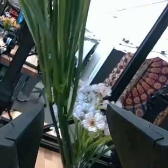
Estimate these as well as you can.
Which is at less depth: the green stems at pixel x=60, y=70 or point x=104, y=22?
the green stems at pixel x=60, y=70
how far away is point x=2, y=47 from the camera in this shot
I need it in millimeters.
1508 millimeters
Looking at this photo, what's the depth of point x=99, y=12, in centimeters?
422.8 centimeters
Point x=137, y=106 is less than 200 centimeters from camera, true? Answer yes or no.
no
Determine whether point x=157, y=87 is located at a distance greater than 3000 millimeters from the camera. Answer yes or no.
no
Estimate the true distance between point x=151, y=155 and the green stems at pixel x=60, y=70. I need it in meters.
0.075 meters
